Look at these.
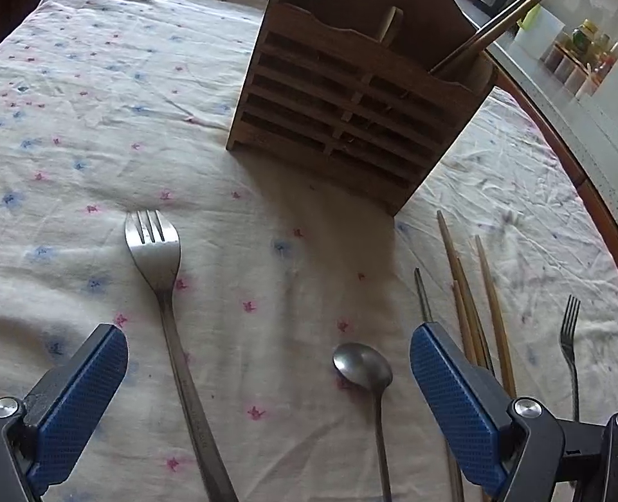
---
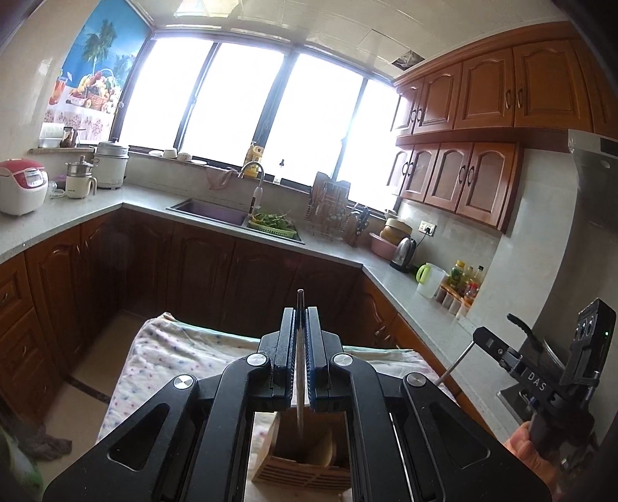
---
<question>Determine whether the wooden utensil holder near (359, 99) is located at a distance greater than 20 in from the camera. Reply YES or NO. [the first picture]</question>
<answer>NO.</answer>
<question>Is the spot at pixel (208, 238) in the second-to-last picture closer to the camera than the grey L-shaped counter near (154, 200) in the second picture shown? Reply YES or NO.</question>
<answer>YES.</answer>
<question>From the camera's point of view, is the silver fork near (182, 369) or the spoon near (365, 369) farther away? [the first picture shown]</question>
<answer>The spoon.</answer>
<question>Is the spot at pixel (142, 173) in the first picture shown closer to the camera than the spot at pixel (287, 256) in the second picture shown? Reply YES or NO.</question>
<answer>YES.</answer>
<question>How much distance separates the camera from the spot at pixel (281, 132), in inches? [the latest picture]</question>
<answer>67.9 in.</answer>
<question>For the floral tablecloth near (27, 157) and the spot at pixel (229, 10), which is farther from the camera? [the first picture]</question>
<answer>The spot at pixel (229, 10).</answer>
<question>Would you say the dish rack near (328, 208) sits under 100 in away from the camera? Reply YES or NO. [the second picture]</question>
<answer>YES.</answer>
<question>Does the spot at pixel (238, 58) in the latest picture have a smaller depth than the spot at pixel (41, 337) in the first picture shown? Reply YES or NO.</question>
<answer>NO.</answer>
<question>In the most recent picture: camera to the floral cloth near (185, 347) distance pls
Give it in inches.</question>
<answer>17.3 in.</answer>
